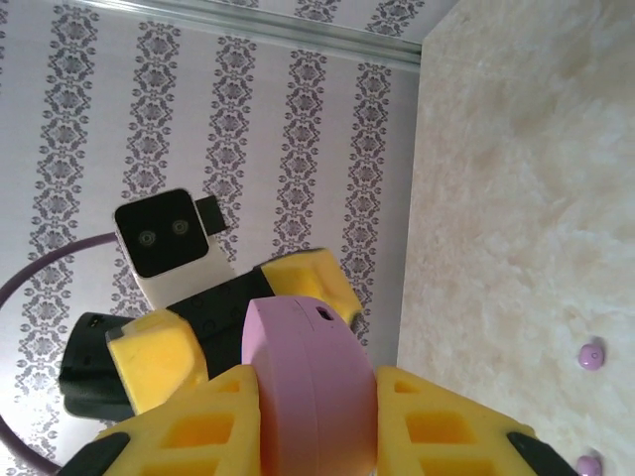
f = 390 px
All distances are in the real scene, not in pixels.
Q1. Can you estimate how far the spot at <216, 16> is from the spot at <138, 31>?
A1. Estimated: 14.0 cm.

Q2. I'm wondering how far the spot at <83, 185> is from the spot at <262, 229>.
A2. My estimate is 31.6 cm.

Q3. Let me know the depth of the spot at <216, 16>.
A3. Roughly 69.4 cm from the viewpoint.

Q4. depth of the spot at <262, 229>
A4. Depth: 73.2 cm.

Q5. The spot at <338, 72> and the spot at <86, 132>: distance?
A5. Looks like 47.2 cm.

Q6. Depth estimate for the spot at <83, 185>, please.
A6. Approximately 66.8 cm.

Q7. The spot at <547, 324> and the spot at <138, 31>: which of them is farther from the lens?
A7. Looks like the spot at <138, 31>.

